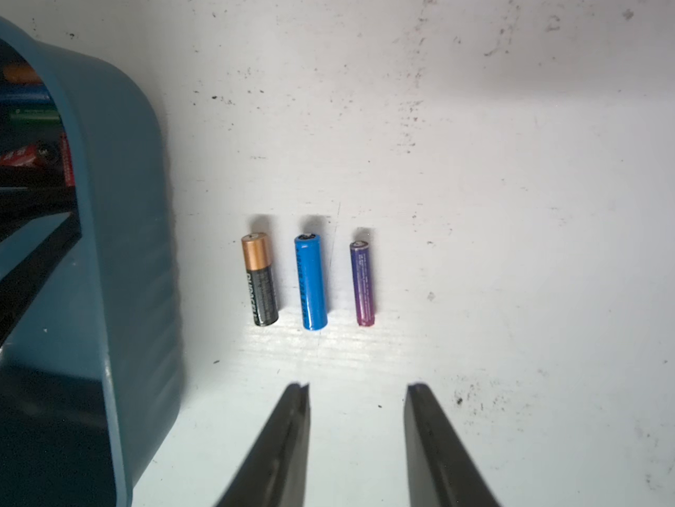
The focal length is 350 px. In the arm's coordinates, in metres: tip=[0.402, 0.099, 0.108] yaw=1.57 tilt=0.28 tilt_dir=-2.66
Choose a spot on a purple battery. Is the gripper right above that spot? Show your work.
Purple battery: pixel (360, 246)
Spot straight below the gripper: (373, 265)
Gap right in the picture ~ -0.007 m
Gap up in the picture ~ 0.011 m
Picture right, in the arm's axes = (cos(yaw), sin(yaw)) = (cos(1.57), sin(1.57)) = (0.001, 1.000)
Picture up, in the arm's axes = (-sin(yaw), cos(yaw)) = (-1.000, 0.001)
Move = gap right * picture right + gap up * picture up = -0.007 * (0.001, 1.000) + 0.011 * (-1.000, 0.001) = (-0.011, -0.007) m
New position = tip + move = (0.402, 0.099) + (-0.011, -0.007) = (0.391, 0.092) m
Length of the move = sqrt((-0.011)**2 + (-0.007)**2) = 0.013 m
Lined up (within 0.02 m)? 0.013 < 0.02, so yes
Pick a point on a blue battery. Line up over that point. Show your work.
Blue battery: pixel (307, 242)
Spot straight below the gripper: (373, 265)
Gap right in the picture ~ -0.034 m
Gap up in the picture ~ 0.013 m
Picture right, in the arm's axes = (cos(yaw), sin(yaw)) = (cos(1.57), sin(1.57)) = (0.001, 1.000)
Picture up, in the arm's axes = (-sin(yaw), cos(yaw)) = (-1.000, 0.001)
Move = gap right * picture right + gap up * picture up = -0.034 * (0.001, 1.000) + 0.013 * (-1.000, 0.001) = (-0.013, -0.034) m
New position = tip + move = (0.402, 0.099) + (-0.013, -0.034) = (0.389, 0.065) m
Length of the move = sqrt((-0.013)**2 + (-0.034)**2) = 0.036 m
Lined up before the move (within 0.02 m)? 0.036 >= 0.02, so no
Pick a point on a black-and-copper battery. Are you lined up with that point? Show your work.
Black-and-copper battery: pixel (255, 242)
Spot straight below the gripper: (373, 265)
Gap right in the picture ~ -0.062 m
Gap up in the picture ~ 0.012 m
Picture right, in the arm's axes = (cos(yaw), sin(yaw)) = (cos(1.57), sin(1.57)) = (0.001, 1.000)
Picture up, in the arm's axes = (-sin(yaw), cos(yaw)) = (-1.000, 0.001)
Move = gap right * picture right + gap up * picture up = -0.062 * (0.001, 1.000) + 0.012 * (-1.000, 0.001) = (-0.012, -0.062) m
New position = tip + move = (0.402, 0.099) + (-0.012, -0.062) = (0.390, 0.037) m
Length of the move = sqrt((-0.012)**2 + (-0.062)**2) = 0.063 m
Lined up (within 0.02 m)? 0.063 >= 0.02, so no
